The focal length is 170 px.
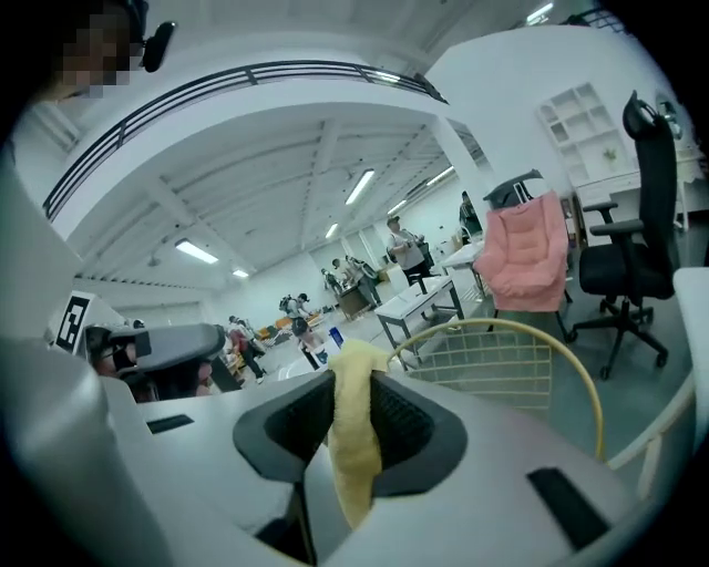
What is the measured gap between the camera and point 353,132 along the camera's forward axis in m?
1.847

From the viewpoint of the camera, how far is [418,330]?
150.3 cm

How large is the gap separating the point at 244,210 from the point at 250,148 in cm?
121.2

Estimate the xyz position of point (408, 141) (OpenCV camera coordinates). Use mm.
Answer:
(1025, -2780, 2520)

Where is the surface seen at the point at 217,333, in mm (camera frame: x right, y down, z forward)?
(-123, 44, 121)

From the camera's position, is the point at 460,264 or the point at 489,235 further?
the point at 460,264

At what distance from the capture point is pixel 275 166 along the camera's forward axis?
1800 mm

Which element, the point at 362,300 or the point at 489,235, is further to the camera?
the point at 362,300

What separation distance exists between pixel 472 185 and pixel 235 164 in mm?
3013

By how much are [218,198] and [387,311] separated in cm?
250.2

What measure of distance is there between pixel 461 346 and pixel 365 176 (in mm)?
2978

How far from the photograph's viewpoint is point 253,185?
189.1 cm

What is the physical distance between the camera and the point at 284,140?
1.452 m

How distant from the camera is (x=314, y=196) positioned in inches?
112.25

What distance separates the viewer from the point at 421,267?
111.68 inches

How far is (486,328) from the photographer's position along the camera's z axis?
1.183 metres

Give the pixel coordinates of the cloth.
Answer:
(352, 443)

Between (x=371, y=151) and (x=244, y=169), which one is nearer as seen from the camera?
(x=244, y=169)
